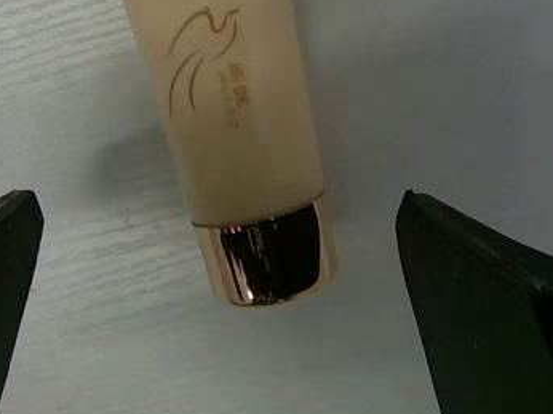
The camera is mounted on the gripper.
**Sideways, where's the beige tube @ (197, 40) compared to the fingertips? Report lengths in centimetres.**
0.4 left

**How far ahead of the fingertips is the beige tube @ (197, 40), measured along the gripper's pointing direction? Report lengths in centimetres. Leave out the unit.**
2.2

